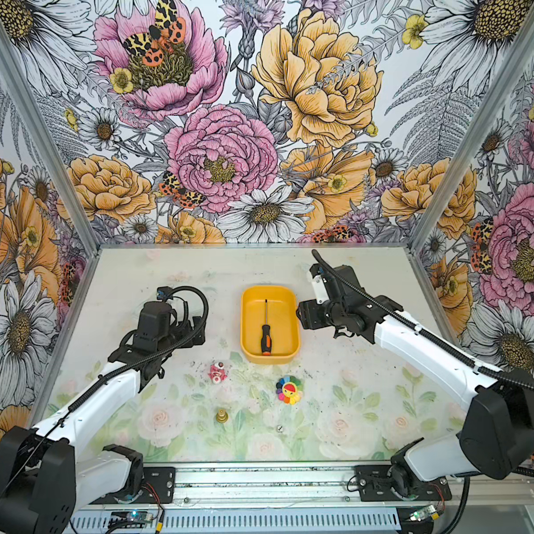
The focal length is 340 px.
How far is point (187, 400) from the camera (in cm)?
88.0
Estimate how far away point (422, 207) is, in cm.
116.3
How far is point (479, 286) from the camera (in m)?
0.955
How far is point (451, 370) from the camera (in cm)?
47.9
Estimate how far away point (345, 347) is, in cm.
98.3
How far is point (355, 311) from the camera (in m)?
0.618
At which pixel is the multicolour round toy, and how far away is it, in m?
(289, 388), 0.880 m
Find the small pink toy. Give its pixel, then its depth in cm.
(217, 374), 88.0 cm
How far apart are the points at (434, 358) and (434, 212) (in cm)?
81.7
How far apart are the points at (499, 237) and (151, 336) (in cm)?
90.0
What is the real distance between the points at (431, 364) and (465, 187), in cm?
75.0
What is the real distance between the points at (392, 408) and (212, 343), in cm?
50.8
